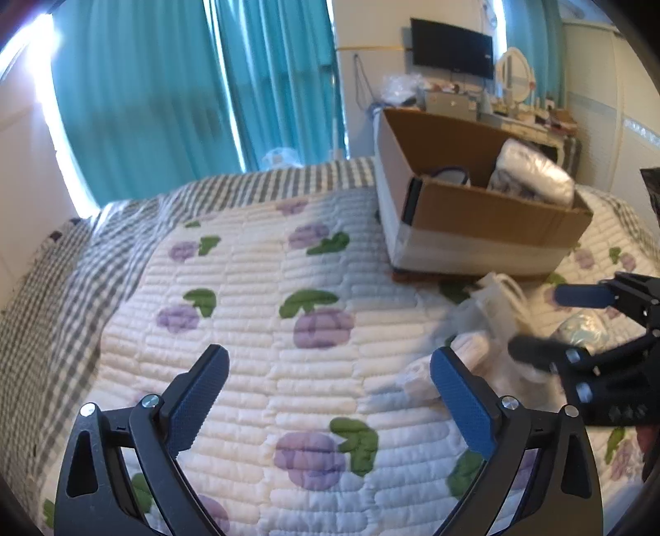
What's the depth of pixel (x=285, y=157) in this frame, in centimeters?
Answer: I'd estimate 173.9 centimeters.
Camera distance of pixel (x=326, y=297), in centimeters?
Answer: Maybe 22.6 centimeters.
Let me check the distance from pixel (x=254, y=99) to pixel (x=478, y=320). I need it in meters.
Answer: Looks like 2.149 meters.
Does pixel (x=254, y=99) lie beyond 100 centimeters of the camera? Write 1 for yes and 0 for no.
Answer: 1
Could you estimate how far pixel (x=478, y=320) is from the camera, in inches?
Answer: 6.1 inches or so.
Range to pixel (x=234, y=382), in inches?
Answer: It's 6.9 inches away.
